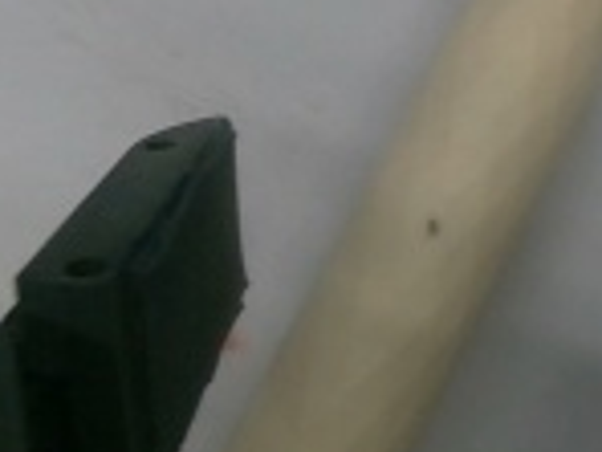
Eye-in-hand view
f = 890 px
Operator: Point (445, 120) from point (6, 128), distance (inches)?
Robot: Approximately 2.8 in
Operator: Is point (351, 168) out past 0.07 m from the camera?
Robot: Yes
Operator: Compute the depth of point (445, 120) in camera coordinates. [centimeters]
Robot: Approximately 13.2 cm
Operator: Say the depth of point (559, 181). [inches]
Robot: Approximately 5.5 in
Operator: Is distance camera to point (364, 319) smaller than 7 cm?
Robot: No
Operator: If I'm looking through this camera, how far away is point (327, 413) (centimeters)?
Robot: Approximately 12.1 cm
